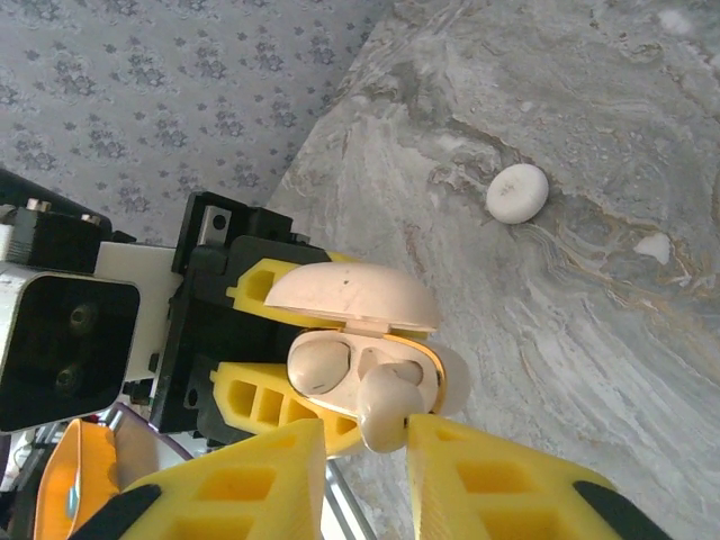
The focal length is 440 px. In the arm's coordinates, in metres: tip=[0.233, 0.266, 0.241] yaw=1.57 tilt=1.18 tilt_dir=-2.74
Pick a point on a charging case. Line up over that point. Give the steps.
Charging case: at (349, 298)
Spot straight below the gripper: (390, 442)
Gap right in the picture ≈ -0.011 m
Gap up in the picture ≈ 0.040 m
Picture right, in the arm's axes = (cos(yaw), sin(yaw)) = (cos(1.57), sin(1.57)) = (0.001, 1.000)
Picture up, in the arm's axes = (-sin(yaw), cos(yaw)) = (-1.000, 0.001)
Move = gap right · picture right + gap up · picture up = -0.011 · (0.001, 1.000) + 0.040 · (-1.000, 0.001) = (-0.040, -0.011) m
Goal = tip + move = (0.233, 0.266) + (-0.040, -0.011) = (0.193, 0.255) m
Distance to move = √((-0.040)² + (-0.011)²) = 0.041 m
Lined up before moving (within 0.02 m)? 0.041 ≥ 0.02, so no
